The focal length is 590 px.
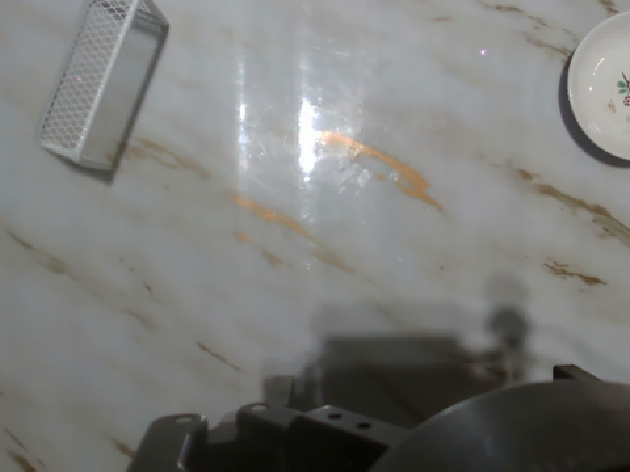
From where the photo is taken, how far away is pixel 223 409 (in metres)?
0.427

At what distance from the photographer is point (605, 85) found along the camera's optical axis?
417mm

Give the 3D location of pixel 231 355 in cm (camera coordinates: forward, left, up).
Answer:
(42.7, 6.0, -8.6)

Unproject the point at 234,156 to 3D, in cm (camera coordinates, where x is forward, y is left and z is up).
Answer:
(42.5, 5.8, 5.7)

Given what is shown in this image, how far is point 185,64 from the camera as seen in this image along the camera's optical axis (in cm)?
42.4

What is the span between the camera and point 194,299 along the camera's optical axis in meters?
0.426

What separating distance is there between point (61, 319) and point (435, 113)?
30.5 centimetres

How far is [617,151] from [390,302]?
18.8 cm

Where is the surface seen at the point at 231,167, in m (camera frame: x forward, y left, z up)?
(0.425, 0.060, 0.049)

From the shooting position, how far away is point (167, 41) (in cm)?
42.4

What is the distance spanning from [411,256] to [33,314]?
274 millimetres

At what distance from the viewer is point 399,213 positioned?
426mm

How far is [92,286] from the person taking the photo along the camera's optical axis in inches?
16.80

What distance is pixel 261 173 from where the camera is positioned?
16.73 inches

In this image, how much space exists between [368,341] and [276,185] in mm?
130

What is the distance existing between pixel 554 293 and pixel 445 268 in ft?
0.261

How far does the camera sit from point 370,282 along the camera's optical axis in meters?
0.426

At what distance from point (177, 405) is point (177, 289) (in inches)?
3.30
